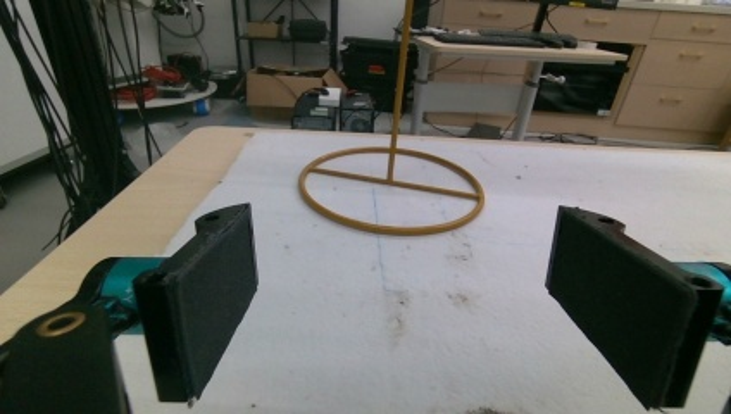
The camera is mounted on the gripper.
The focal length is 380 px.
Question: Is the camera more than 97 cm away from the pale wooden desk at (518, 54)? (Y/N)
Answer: Y.

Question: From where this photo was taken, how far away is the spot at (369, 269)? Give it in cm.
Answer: 23.2 cm.

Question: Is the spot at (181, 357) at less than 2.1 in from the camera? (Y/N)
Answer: N.

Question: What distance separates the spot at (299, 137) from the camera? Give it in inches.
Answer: 17.0 in.

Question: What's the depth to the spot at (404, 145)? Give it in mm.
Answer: 422 mm.

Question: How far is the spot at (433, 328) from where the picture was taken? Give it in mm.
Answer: 194 mm.

